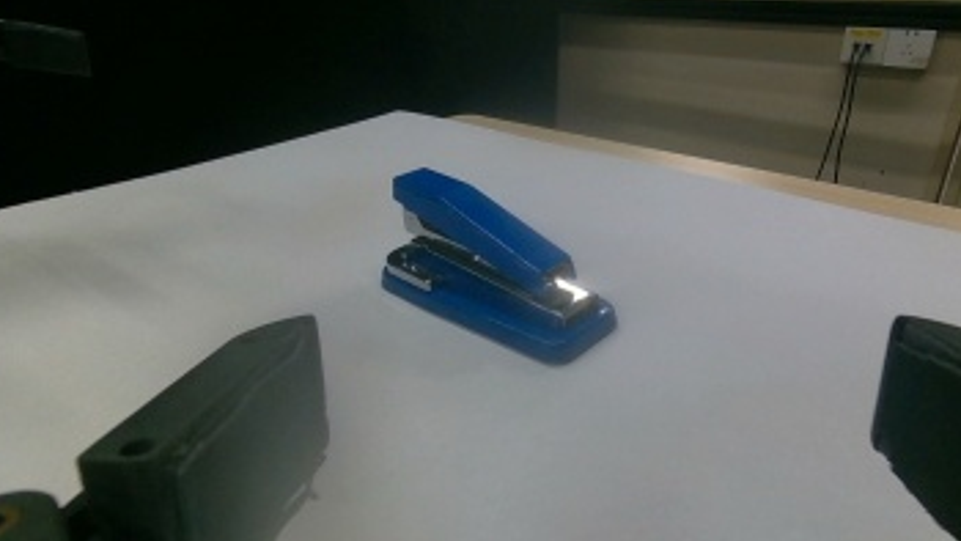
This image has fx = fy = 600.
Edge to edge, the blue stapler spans 5.7 cm.
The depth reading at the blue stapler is 30.1 cm.
